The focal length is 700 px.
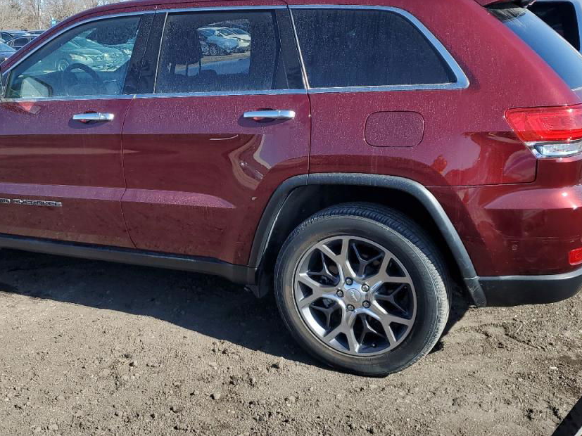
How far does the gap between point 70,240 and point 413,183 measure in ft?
7.11

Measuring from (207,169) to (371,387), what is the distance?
1.38 meters

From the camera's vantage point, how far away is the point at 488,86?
3251 millimetres

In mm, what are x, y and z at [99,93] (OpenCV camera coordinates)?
(-1133, -740, 4061)

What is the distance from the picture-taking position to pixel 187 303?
449cm

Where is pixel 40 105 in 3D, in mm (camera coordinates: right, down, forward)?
(-1529, -685, 4160)

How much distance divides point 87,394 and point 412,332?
1.61 meters

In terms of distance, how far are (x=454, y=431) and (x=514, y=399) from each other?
0.43 m

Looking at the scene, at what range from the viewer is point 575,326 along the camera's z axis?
4208mm

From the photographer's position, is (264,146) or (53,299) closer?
(264,146)

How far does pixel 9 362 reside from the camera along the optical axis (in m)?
3.72

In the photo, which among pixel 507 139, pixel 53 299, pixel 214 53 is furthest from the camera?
pixel 53 299

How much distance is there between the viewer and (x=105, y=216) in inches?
160

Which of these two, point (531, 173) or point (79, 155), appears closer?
point (531, 173)

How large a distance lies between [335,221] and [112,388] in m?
1.38

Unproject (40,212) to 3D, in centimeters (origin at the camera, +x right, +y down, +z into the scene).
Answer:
(-156, -4, 426)

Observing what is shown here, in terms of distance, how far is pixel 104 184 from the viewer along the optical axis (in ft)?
13.2

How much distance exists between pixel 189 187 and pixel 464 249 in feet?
4.80

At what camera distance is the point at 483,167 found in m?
3.23

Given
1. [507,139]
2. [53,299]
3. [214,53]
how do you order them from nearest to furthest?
[507,139] < [214,53] < [53,299]

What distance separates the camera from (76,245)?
427cm

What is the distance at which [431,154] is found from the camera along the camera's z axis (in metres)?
3.29

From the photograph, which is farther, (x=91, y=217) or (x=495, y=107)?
(x=91, y=217)
